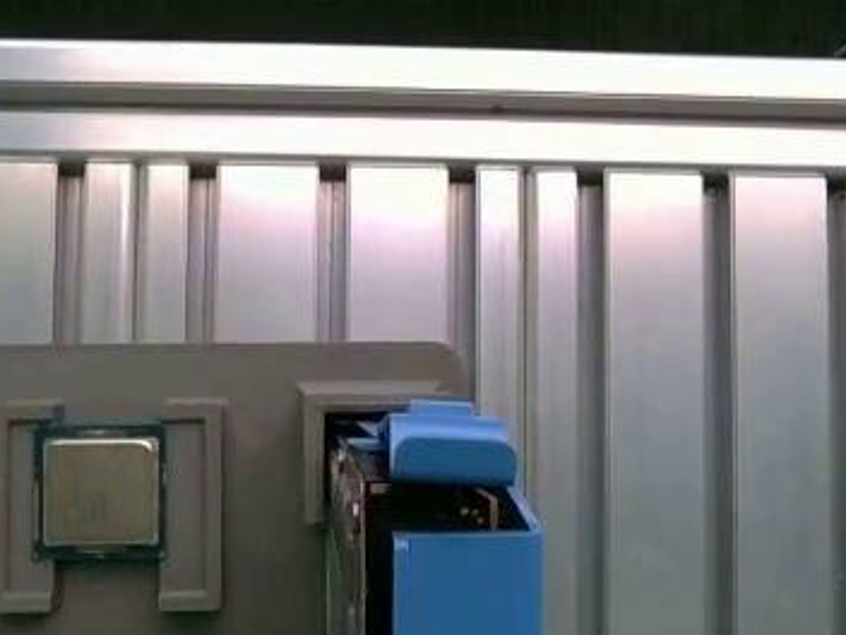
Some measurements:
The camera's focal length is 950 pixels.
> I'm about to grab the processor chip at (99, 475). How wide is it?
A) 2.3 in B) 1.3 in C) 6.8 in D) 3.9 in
B) 1.3 in
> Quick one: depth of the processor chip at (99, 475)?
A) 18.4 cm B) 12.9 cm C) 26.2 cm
C) 26.2 cm
